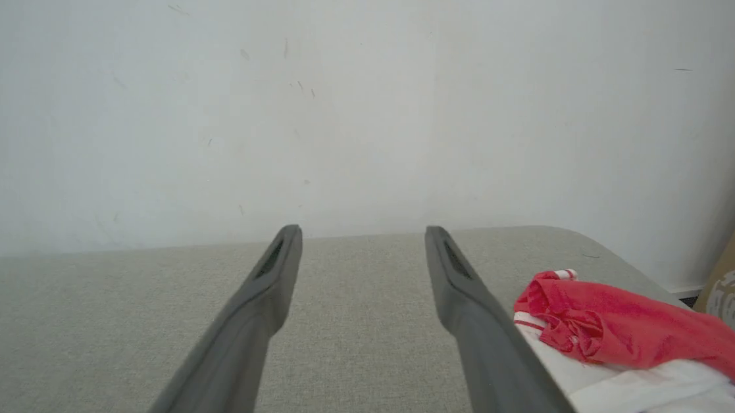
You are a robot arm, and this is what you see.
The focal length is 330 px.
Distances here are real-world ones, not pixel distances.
pixel (x=200, y=69) / pixel (x=159, y=73) distance: 63 millimetres
3D dist pixel (x=625, y=221) to pixel (x=404, y=335): 624 millimetres
depth gap pixel (x=376, y=154) vs pixel (x=393, y=339): 274 millimetres
pixel (x=468, y=110) distance from lens: 545 millimetres
straight-line distance pixel (x=393, y=339) to pixel (x=376, y=154): 344 millimetres
pixel (x=404, y=335) distance to camera: 297 millimetres
pixel (x=625, y=221) depth estimate: 664 millimetres
camera range to pixel (x=200, y=69): 485 millimetres
